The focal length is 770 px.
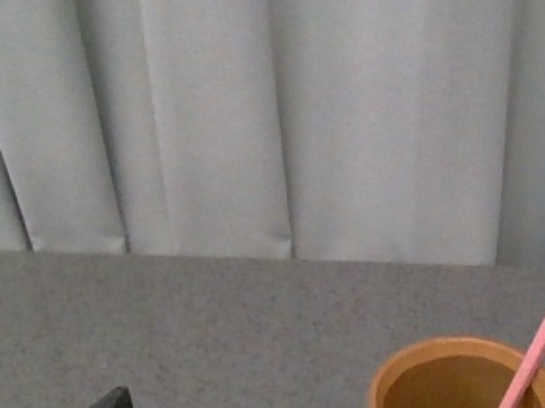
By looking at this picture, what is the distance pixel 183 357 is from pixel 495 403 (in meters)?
0.26

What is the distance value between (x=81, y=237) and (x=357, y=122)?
257 millimetres

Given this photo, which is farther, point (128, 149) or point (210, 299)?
point (128, 149)

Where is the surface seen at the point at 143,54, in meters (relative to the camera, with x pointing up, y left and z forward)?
(0.111, 0.094, 0.594)

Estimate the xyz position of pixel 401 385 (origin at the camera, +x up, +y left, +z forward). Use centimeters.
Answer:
(-8.0, -5.6, 32.8)

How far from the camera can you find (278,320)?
57.2 centimetres

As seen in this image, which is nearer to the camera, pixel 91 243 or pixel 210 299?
pixel 210 299

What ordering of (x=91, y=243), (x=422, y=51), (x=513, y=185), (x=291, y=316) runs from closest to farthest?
(x=422, y=51) → (x=291, y=316) → (x=513, y=185) → (x=91, y=243)

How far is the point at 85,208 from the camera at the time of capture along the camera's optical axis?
65.5 cm

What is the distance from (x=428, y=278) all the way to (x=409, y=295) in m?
0.03

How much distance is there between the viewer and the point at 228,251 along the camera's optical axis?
654 mm

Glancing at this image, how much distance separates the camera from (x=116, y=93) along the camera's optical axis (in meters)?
0.62

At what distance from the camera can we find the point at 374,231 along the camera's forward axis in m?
0.63

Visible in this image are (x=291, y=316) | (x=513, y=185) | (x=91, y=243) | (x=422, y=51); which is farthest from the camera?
(x=91, y=243)

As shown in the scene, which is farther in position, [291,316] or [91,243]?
[91,243]

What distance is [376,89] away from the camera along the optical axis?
22.34 inches

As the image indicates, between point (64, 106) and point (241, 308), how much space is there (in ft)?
0.66

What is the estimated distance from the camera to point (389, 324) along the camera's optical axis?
0.56 m

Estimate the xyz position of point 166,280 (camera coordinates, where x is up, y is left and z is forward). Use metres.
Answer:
(-0.062, 0.083, 0.630)

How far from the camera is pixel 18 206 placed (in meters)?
0.67

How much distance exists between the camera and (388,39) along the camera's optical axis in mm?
544

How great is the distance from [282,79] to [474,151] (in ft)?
0.51

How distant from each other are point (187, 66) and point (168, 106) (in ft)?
0.12
